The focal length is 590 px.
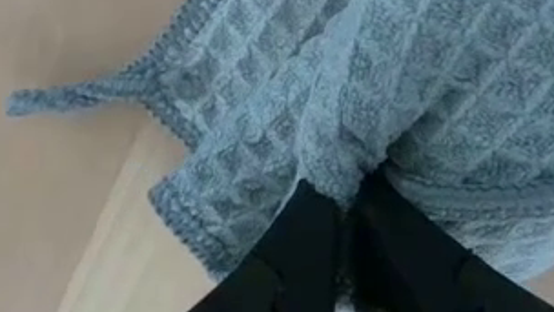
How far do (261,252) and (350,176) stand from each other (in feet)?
0.092

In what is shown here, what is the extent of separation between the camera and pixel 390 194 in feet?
0.302

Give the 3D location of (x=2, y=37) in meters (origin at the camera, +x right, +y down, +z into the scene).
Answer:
(-0.055, -0.024, 0.115)

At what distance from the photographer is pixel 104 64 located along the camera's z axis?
0.380 feet

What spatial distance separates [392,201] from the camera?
0.089m

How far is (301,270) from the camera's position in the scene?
0.225 feet

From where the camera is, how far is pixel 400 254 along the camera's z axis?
72 mm

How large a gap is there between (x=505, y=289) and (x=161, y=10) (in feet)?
0.253

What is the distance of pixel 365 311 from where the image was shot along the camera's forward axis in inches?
3.26

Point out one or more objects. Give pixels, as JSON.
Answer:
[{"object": "grey towel", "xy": [354, 152]}]

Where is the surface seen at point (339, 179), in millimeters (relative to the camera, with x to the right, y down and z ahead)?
(10, 4, 95)

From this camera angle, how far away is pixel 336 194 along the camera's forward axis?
0.092 meters

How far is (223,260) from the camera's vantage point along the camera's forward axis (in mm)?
110
